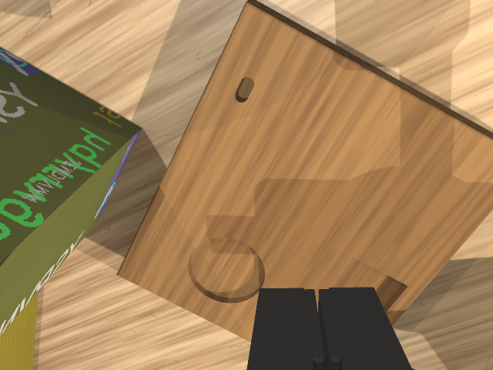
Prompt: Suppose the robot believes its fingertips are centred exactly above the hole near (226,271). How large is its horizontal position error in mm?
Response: 46

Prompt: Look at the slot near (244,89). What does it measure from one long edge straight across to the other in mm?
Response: 4

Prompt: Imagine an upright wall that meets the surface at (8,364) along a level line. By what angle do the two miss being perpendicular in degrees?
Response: 90

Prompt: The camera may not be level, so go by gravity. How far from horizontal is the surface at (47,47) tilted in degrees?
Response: 0

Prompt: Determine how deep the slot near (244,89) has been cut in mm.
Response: 5

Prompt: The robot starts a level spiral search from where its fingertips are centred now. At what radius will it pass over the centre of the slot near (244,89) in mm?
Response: 42

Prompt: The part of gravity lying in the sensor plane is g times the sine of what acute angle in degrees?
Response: 27

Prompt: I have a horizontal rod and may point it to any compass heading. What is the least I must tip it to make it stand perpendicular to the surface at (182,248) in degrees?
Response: 90

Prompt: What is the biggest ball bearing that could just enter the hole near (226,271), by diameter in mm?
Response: 28

